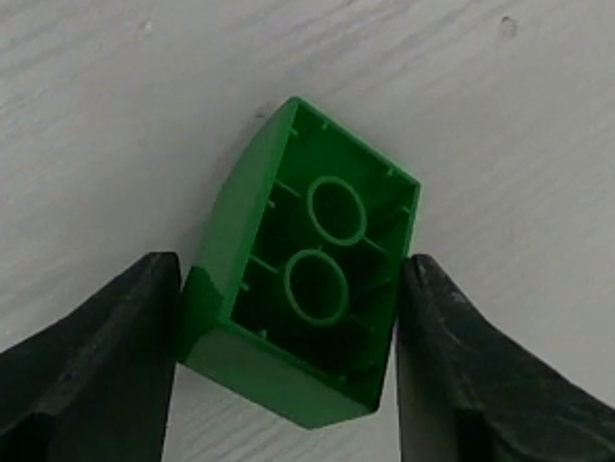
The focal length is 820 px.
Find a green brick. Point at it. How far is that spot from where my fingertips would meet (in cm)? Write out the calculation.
Where the fingertips would meet: at (278, 274), depth ≈ 14.9 cm
Green brick: at (286, 320), depth ≈ 13.1 cm
Ahead = object depth − fingertip depth = 13.1 − 14.9 = -1.8 cm
Right of the fingertips ≈ 0.2 cm
Down from the fingertips ≈ 0.5 cm
Total distance = √(ahead² + right² + down²) = √((-1.8)² + 0.2² + 0.5²) = 1.9 cm
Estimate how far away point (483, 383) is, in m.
0.09
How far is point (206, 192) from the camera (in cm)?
15.3
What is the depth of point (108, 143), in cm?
14.8
